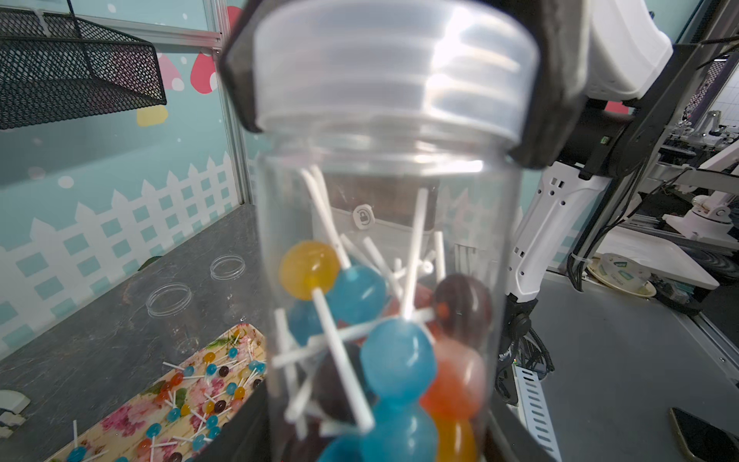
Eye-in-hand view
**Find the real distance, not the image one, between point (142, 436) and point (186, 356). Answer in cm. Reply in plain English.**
As the crow flies, point (142, 436) to point (186, 356) is 10.9 centimetres.

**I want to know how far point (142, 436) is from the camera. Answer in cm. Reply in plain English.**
The distance between the lens and point (142, 436) is 33.5 centimetres.

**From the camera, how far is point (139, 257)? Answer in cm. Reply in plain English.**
The camera's distance to point (139, 257) comes out to 61.0 centimetres.

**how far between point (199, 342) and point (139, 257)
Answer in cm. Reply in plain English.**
Measured point to point, point (199, 342) and point (139, 257) are 31.7 centimetres apart.

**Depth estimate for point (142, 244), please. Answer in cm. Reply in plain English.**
Point (142, 244) appears at a camera distance of 61.2 centimetres.

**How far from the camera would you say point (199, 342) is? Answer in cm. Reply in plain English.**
The distance from the camera to point (199, 342) is 45.3 centimetres.

